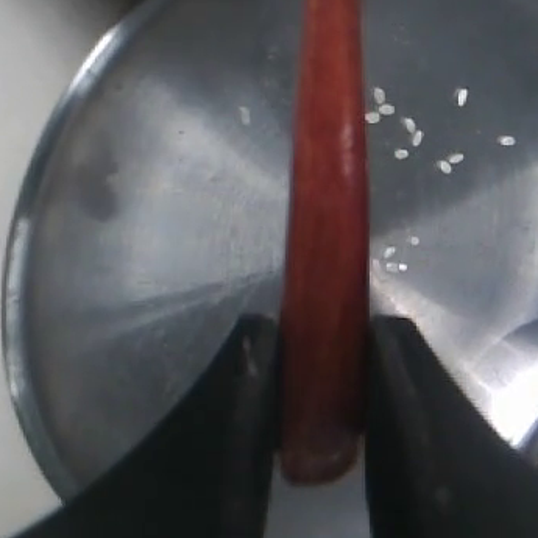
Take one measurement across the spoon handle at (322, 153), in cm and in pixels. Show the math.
True size ≈ 1.0 cm
Edges: (294, 153), (366, 153)
Apparent size = 366 − 294 = 72 px
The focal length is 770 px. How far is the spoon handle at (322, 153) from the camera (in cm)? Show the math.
Distance from the camera = focal length × true size / apparent size = 770 × 1.0 / 72 = 10.7 cm
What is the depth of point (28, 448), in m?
0.181
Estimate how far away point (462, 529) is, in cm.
6.5
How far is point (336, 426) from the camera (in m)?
0.106
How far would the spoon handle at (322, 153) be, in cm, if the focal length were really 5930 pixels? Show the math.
Distance from the camera = focal length × true size / apparent size = 5930 × 1.0 / 72 = 82.4 cm
